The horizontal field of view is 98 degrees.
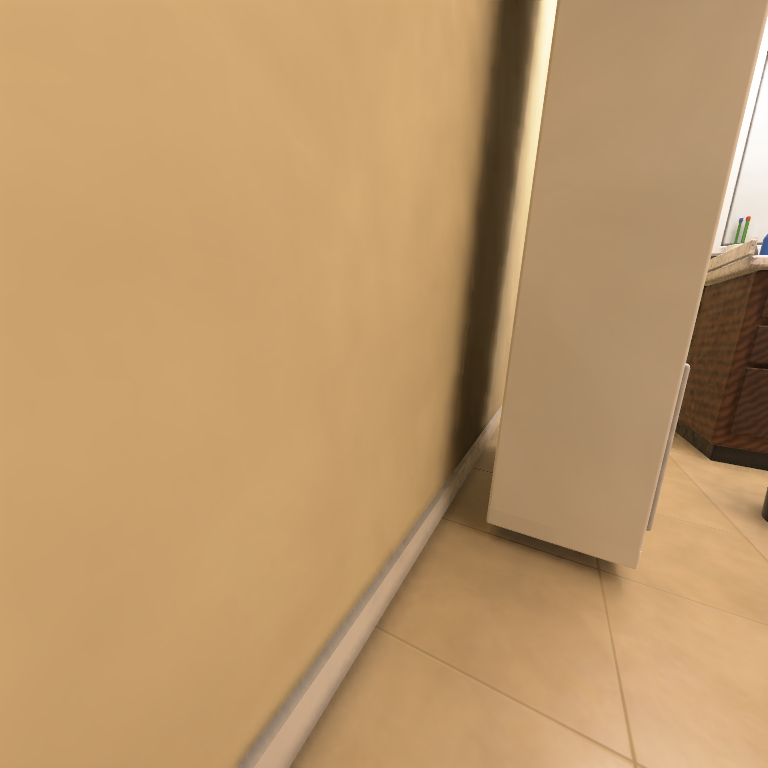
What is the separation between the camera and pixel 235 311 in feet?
0.864

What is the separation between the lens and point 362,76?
1.195ft

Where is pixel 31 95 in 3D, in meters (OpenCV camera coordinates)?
(-0.161, -0.132, 0.151)

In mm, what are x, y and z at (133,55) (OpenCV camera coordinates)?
(-138, -181, 182)

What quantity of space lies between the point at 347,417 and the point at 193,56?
348 millimetres

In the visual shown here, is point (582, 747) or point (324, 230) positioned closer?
point (324, 230)

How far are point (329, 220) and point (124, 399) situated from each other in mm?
255

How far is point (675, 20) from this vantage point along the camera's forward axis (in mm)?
574

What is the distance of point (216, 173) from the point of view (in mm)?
234

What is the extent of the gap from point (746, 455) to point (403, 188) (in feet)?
6.560

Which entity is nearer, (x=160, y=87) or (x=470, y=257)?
(x=160, y=87)

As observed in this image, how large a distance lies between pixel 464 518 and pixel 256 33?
101.5cm

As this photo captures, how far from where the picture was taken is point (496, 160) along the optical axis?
39.02 inches

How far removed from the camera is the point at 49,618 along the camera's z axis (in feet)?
0.606

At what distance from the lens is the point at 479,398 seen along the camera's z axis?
131.3 centimetres

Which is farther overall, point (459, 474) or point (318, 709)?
point (459, 474)

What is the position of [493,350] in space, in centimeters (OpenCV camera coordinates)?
(48.2, -14.7, 145.6)

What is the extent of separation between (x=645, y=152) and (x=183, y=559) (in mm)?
927

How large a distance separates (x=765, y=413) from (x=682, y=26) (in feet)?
5.261

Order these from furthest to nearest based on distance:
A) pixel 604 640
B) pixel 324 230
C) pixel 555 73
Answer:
pixel 555 73
pixel 604 640
pixel 324 230

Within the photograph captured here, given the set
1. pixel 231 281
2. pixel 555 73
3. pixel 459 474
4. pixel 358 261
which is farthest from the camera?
pixel 459 474

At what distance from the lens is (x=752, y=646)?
0.610 m

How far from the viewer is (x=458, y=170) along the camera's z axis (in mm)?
696
